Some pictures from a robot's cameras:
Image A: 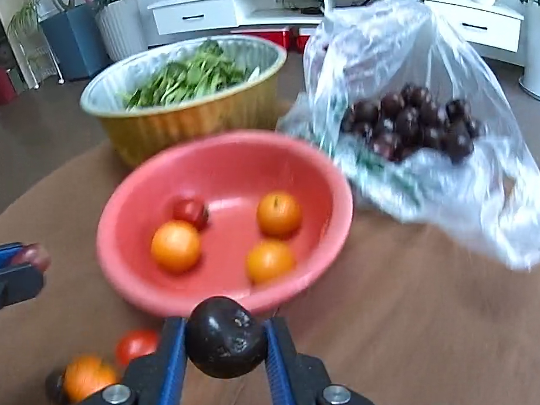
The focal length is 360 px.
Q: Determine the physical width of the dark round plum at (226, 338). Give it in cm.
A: 2.8 cm.
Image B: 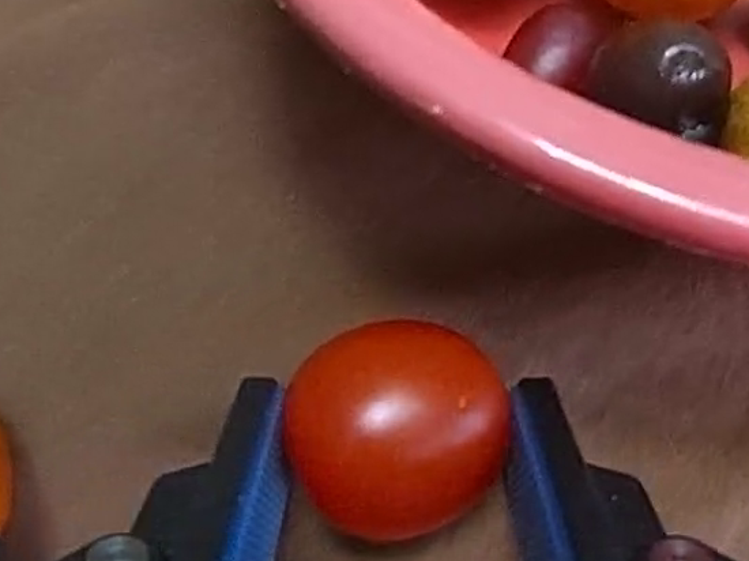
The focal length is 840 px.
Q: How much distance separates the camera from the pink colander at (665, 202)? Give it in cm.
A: 8.5 cm.
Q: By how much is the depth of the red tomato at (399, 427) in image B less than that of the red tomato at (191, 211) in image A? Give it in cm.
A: 21.3 cm.
